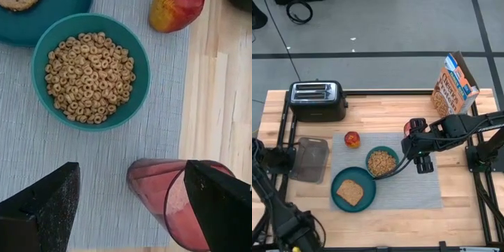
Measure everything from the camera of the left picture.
- sideways offset the teal bowl at column 91, row 70 vs gripper
I need it in millimetres. Use a full sentence.
- The lateral move that lines the hand up with the teal bowl at column 91, row 70 is 39 millimetres left.
- In the gripper frame, what's the up/down move from the current aim to the teal bowl at column 91, row 70 in millimetres? Use a full sentence.
- In the end effector frame, the vertical misalignment between the approach axis and the teal bowl at column 91, row 70 is 21 millimetres up.
- How far in front of the tool tip does the teal bowl at column 91, row 70 sit along the tool axis, ignoring sideways offset in millimetres? Use a full sentence.
- Only counting the approach direction, the teal bowl at column 91, row 70 is forward of the fingertip plane by 210 millimetres.
